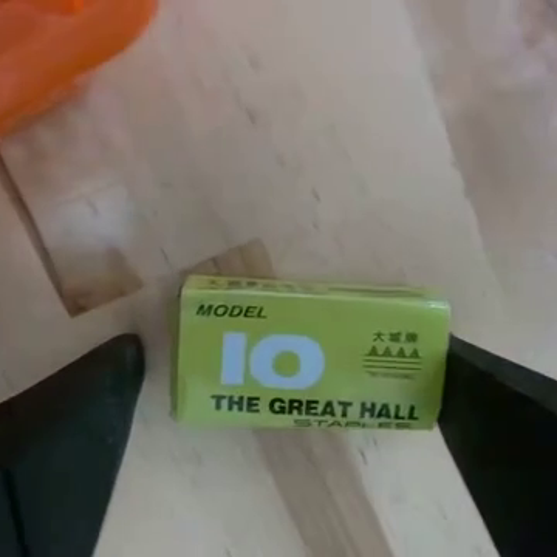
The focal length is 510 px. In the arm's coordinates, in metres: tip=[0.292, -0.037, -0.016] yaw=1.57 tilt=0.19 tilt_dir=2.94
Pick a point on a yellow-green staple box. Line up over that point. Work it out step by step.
Yellow-green staple box: at (313, 355)
Where the gripper would land: (293, 365)
Offset right in the picture ≈ 0.002 m
Offset up in the picture ≈ 0.006 m
Picture right, in the arm's axes = (cos(yaw), sin(yaw)) = (cos(1.57), sin(1.57)) = (0.001, 1.000)
Picture up, in the arm's axes = (-sin(yaw), cos(yaw)) = (-1.000, 0.001)
Move = offset right * picture right + offset up * picture up = 0.002 * (0.001, 1.000) + 0.006 * (-1.000, 0.001) = (-0.006, 0.002) m
Goal = tip + move = (0.292, -0.037) + (-0.006, 0.002) = (0.286, -0.035) m
Distance to move = sqrt((-0.006)^2 + 0.002^2) = 0.006 m
Already lined up (within 0.02 m)? 0.006 < 0.02, so yes
